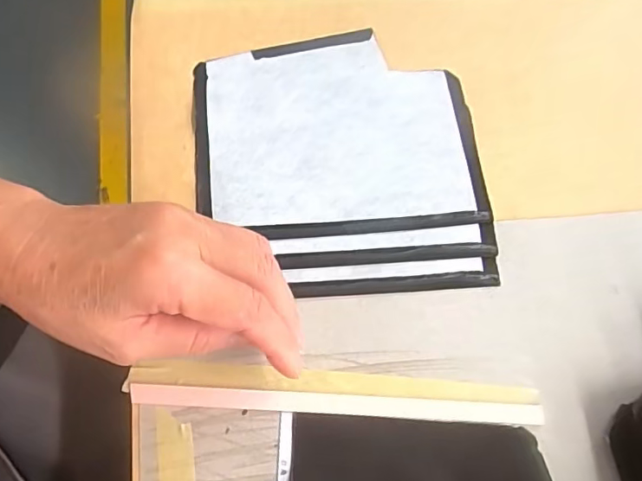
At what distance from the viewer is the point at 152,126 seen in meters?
0.306

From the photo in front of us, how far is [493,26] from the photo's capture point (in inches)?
13.86

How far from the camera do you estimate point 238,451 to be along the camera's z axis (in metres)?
0.256

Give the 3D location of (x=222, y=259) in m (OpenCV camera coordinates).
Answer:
(-0.043, 0.008, 0.214)

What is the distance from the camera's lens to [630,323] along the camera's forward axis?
0.297 meters

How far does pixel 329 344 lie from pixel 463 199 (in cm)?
11.9

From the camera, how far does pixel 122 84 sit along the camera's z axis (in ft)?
4.017

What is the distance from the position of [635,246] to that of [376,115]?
6.81 inches

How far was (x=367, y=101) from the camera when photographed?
0.324 m

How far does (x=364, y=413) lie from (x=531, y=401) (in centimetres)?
9.1

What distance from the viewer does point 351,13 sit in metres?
0.338

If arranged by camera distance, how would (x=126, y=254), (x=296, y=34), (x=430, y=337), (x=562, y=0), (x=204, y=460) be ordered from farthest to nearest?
(x=562, y=0) → (x=296, y=34) → (x=430, y=337) → (x=204, y=460) → (x=126, y=254)

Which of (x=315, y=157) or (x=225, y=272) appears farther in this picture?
(x=315, y=157)

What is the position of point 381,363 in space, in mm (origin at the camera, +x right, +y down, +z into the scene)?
(33, 68, 278)

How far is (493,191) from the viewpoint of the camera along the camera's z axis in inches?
12.27

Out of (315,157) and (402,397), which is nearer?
(402,397)

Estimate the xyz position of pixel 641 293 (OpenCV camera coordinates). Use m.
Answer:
(0.184, 0.031, 0.303)

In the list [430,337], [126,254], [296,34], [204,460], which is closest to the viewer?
[126,254]

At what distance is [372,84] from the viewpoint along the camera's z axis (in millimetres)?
327

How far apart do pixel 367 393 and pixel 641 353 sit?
0.155 metres

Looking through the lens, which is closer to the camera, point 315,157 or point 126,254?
point 126,254

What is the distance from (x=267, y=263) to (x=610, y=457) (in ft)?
0.690

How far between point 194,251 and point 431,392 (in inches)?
5.98
